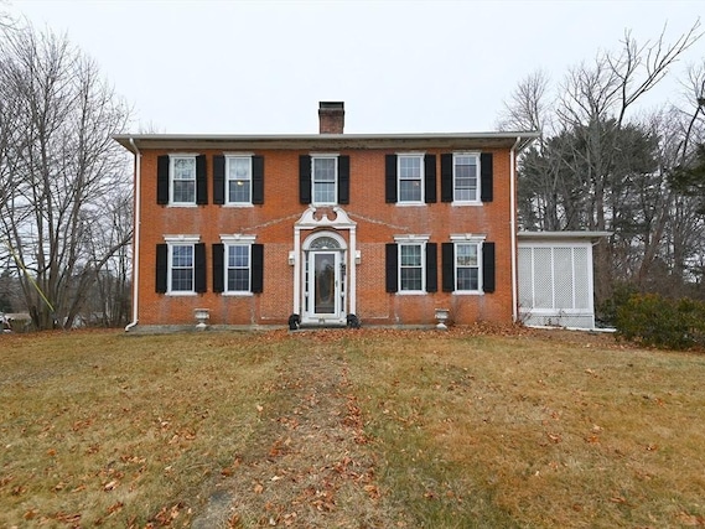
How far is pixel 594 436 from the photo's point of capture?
16.8 ft

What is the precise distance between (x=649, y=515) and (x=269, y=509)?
2.92 m

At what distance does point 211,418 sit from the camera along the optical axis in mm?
5652

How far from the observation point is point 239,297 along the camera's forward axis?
14078 mm

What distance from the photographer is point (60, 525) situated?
355 centimetres

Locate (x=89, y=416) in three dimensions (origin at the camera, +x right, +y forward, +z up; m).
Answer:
(-3.25, 5.85, -1.88)

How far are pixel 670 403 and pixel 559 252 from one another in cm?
928

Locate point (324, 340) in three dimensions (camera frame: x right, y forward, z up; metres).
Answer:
(-0.67, 11.12, -1.76)

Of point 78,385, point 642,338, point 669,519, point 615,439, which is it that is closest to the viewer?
point 669,519

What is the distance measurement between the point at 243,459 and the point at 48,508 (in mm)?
1587

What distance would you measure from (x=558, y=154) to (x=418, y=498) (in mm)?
25804

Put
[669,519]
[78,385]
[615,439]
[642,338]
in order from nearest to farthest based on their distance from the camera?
[669,519] → [615,439] → [78,385] → [642,338]

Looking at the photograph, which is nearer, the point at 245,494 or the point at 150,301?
the point at 245,494

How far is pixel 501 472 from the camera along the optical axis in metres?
4.30

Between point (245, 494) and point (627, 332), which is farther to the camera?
point (627, 332)

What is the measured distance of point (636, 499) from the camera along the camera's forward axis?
3.91 metres

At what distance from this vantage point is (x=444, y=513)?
3.67 m

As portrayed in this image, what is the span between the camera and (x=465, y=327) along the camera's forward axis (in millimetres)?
13479

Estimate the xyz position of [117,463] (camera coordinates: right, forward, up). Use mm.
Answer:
(-2258, 4540, -1912)

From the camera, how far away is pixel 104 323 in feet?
84.3

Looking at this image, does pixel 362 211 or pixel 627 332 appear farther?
pixel 362 211

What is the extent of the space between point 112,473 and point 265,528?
1.80 metres

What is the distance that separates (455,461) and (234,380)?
13.0 feet
